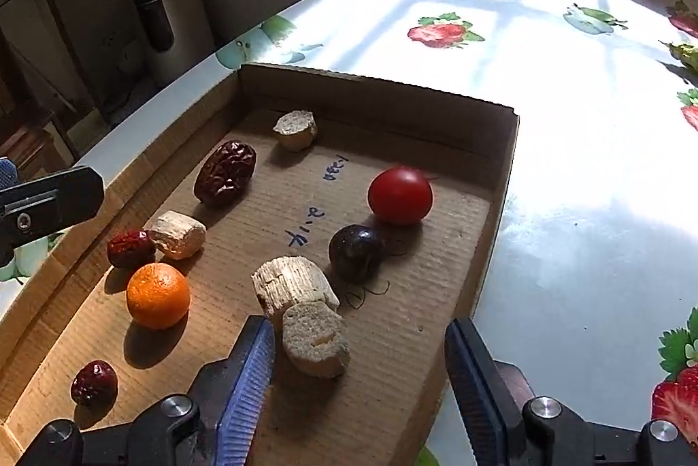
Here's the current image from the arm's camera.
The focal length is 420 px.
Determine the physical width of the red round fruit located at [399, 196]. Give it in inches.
1.2 in, roughly.

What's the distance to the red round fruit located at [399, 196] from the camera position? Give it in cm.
The depth is 19.9 cm.

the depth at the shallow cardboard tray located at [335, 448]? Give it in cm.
That's 14.6 cm.

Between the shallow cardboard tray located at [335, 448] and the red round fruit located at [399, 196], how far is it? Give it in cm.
Roughly 11.7 cm in a straight line.

